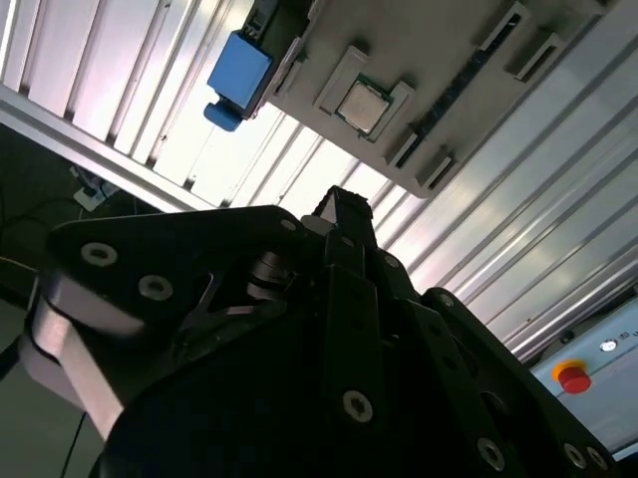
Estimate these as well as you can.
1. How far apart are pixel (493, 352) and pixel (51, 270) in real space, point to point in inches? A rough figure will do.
4 inches
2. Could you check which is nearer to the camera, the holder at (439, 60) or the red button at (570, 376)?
the holder
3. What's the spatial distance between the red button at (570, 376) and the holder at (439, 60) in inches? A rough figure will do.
14 inches
